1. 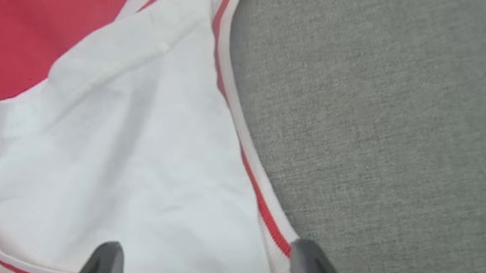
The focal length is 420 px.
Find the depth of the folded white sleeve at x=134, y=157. Around 0.160 metres.
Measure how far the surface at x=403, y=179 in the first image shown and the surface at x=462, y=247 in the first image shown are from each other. About 0.029 metres.
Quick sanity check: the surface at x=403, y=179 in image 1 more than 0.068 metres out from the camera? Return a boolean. true
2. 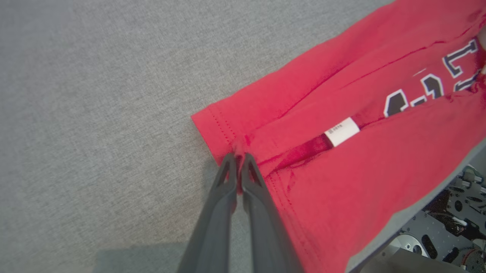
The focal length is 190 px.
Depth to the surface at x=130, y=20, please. It's roughly 0.136 metres from the lens.
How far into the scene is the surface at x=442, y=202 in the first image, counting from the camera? 0.145 metres or so.
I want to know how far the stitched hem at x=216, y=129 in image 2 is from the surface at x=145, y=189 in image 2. It's about 0.061 metres.
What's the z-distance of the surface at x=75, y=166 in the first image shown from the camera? I'd estimate 0.163 metres.
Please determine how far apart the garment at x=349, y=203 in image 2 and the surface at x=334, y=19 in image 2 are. Looks like 0.151 metres.
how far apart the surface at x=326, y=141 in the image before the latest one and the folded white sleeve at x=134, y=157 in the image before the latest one Estimated: 0.073 metres.
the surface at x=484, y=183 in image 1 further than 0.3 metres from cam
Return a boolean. false
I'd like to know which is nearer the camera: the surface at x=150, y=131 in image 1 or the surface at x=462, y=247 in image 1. The surface at x=462, y=247 in image 1 is closer to the camera.
